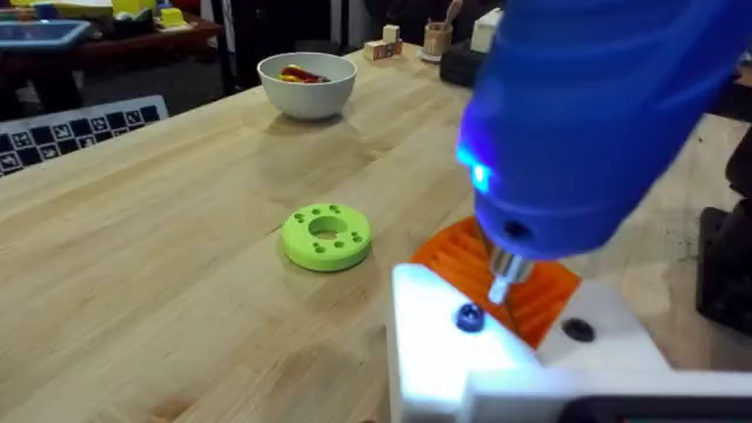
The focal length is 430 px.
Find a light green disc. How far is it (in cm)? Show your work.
Location: (327, 228)
Opposite edges: (282, 237), (370, 237)
Apparent size = 370 − 282 = 88 px
Physical size ≈ 8.5 cm
Distance = focal length × physical size ÷ apparent size = 430 × 8.5 ÷ 88 = 41.5 cm
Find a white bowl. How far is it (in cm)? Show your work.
Location: (307, 101)
Opposite edges: (262, 85), (353, 85)
Apparent size = 353 − 262 = 91 px
Physical size ≈ 13.1 cm
Distance = focal length × physical size ÷ apparent size = 430 × 13.1 ÷ 91 = 61.9 cm
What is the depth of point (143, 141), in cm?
58.8
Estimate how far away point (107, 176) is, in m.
0.51
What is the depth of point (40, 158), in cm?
130.1
